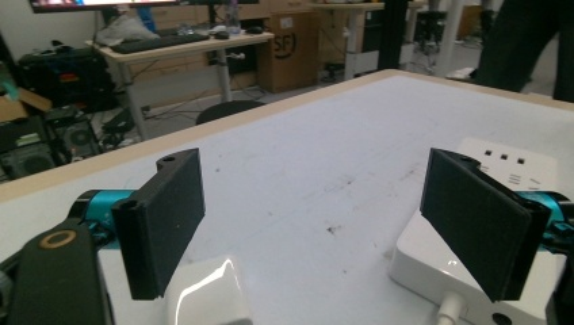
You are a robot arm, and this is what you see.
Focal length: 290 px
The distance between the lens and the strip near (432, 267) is 0.18 m.
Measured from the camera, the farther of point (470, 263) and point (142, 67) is point (142, 67).
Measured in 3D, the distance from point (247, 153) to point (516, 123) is 0.40 m.
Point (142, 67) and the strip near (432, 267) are 2.29 m apart.
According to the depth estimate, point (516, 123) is 0.44 m from the camera.
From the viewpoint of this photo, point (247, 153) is 0.38 m away.
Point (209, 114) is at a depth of 1.13 m.
